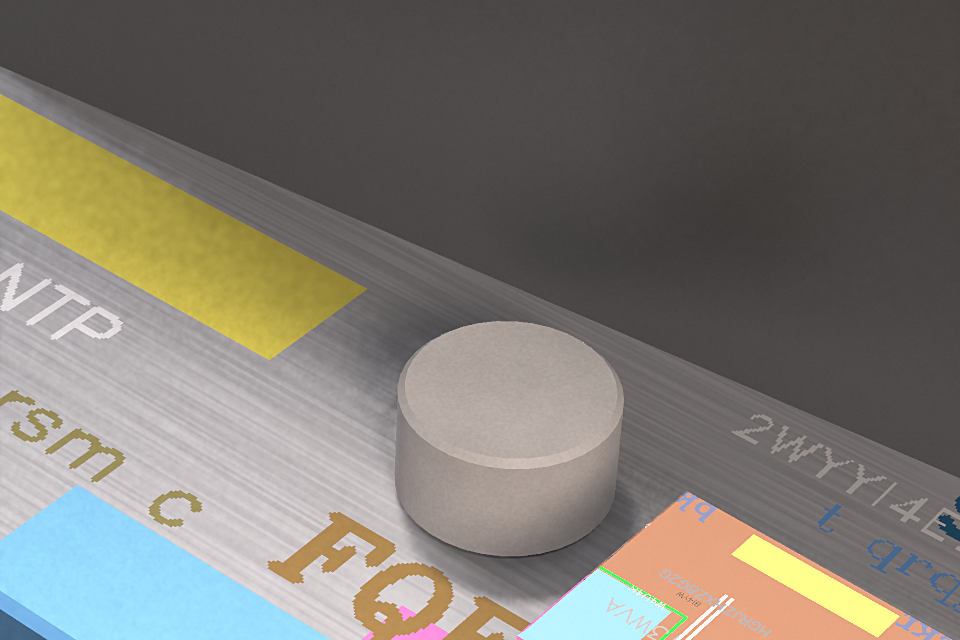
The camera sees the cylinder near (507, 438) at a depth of 20.3 in.
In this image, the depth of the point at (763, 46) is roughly 20.5 in.
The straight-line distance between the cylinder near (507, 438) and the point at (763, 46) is 3.4 in.
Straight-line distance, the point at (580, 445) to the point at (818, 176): 2.7 in.
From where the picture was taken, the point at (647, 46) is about 21.1 in away.
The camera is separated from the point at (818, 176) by 20.9 in.
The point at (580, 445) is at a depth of 20.3 in.
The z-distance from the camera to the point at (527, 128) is 22.2 in.
